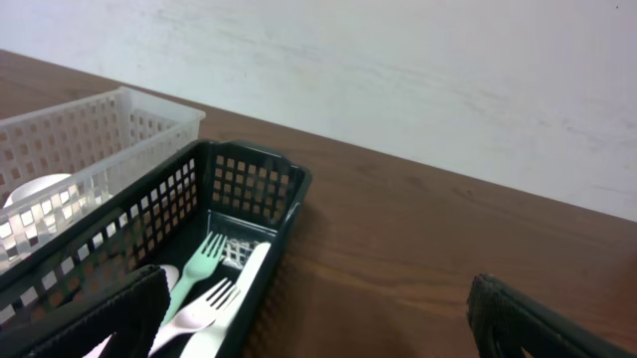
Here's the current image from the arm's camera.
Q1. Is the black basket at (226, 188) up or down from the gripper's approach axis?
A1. down

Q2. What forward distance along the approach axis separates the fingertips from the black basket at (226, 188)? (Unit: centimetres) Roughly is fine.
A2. approx. 25 centimetres

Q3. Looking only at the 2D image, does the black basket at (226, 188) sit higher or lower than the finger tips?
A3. higher

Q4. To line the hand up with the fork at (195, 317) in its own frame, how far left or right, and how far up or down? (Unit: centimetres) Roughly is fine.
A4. 9 centimetres to the left / 13 centimetres down

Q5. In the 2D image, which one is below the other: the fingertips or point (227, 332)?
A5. point (227, 332)

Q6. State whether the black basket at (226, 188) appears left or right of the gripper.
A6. left

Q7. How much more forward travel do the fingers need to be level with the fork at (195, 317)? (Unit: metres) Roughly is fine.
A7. approx. 0.11 metres

